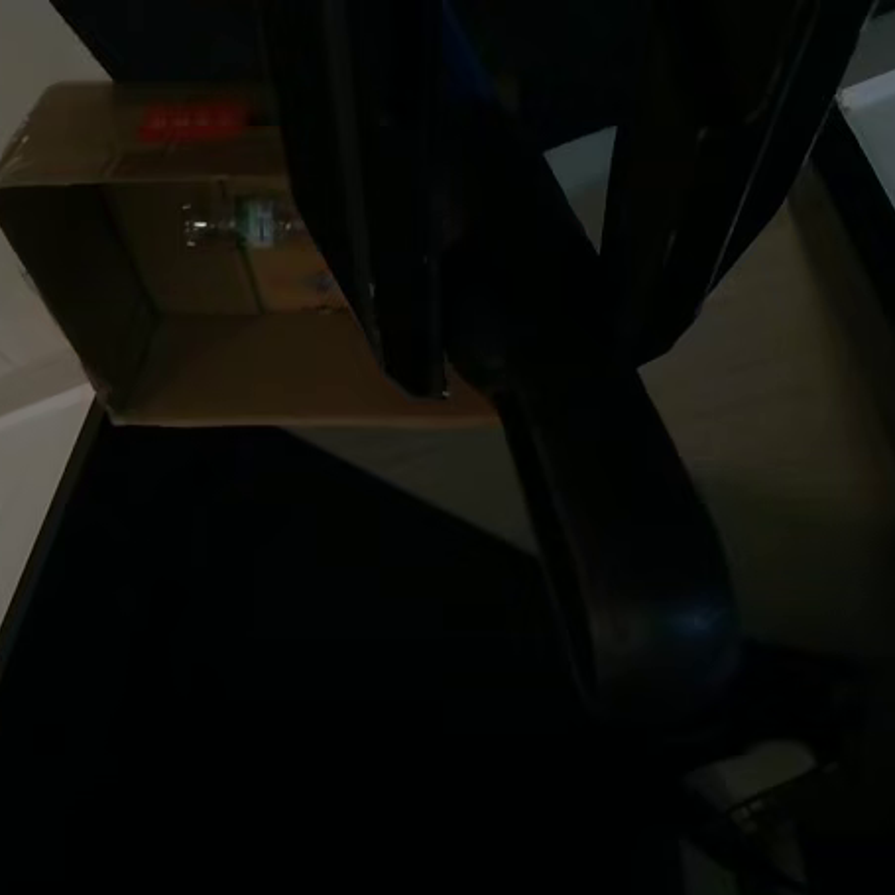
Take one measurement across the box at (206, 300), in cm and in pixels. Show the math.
Real size ≈ 24.8 cm
Opposite edges: (92, 383), (297, 236)
Size in the image = √((297 - 92)² + (383 - 236)²) = 252 px
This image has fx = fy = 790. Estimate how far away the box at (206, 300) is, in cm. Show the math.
Distance = focal length · real size / size in the image = 790 · 24.8 / 252 = 77.7 cm
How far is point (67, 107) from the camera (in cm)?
66.9
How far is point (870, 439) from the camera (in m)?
0.916
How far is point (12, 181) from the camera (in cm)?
60.1
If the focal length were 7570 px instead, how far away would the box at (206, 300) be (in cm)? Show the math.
Distance = focal length · real size / size in the image = 7570 · 24.8 / 252 = 745.0 cm
